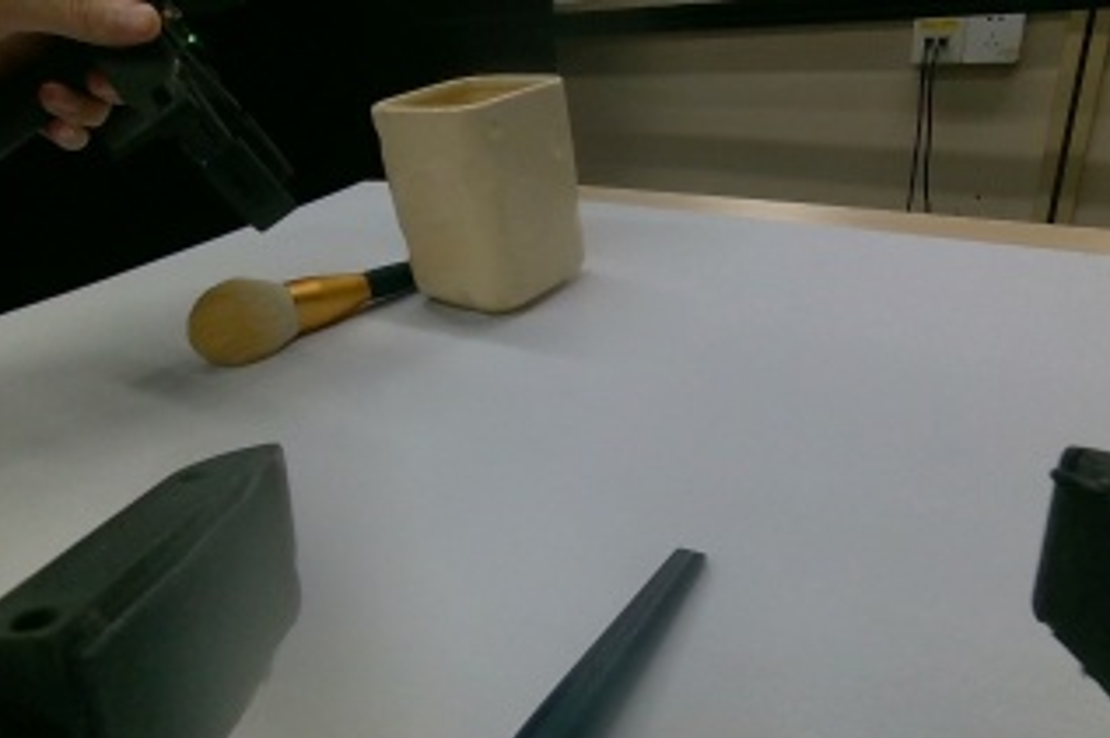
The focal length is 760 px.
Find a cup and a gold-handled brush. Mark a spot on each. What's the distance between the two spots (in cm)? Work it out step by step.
Cup: at (474, 131), depth ≈ 35.5 cm
Gold-handled brush: at (253, 316), depth ≈ 38.7 cm
Difference in the image plane ≈ 14.4 cm
Depth difference = 38.7 − 35.5 = 3.2 cm
Distance = √(difference in the image plane² + depth difference²) = √(14.4² + 3.2²) = 14.8 cm
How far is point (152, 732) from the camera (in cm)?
6.3
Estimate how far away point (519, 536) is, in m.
0.253
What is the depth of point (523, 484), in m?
0.278
